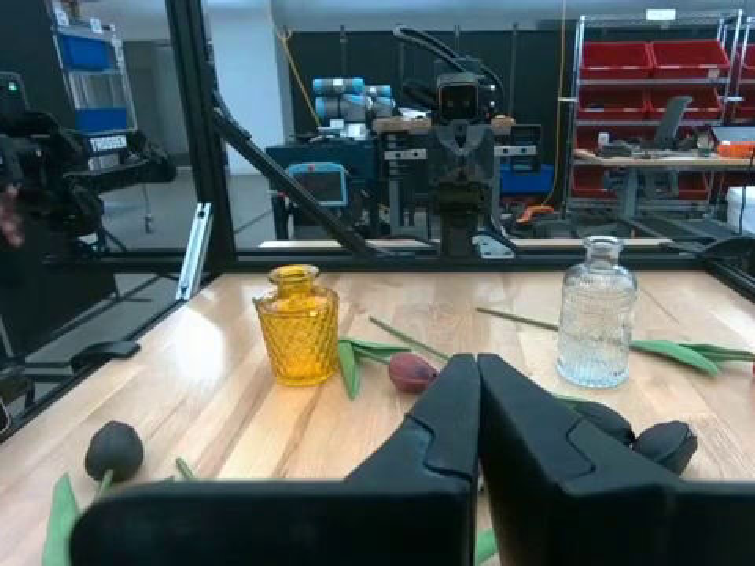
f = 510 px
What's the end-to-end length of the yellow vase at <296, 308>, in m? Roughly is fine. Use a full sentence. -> At full length, the yellow vase at <296, 308> measures close to 0.11 m.
